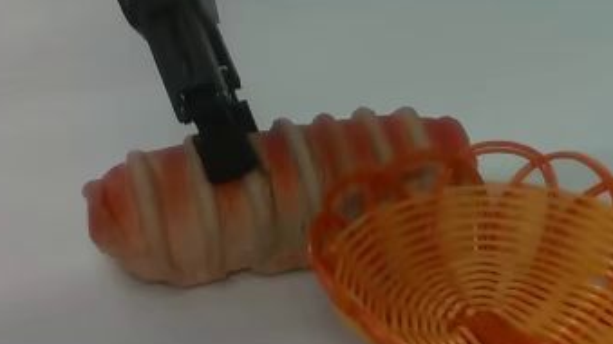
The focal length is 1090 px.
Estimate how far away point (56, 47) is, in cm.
59.2
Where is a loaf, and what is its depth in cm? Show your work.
Position in the image: (174, 219)
Endpoints: (268, 131), (294, 270)
Size in pixels = sqrt((294 - 268)^2 + (270 - 131)^2) = 141 px
Physical size: about 5.0 cm
Distance from the camera = focal length * physical size / size in pixels = 1090 * 5.0 / 141 = 38.7 cm
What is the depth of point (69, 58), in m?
0.578
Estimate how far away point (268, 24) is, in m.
0.635
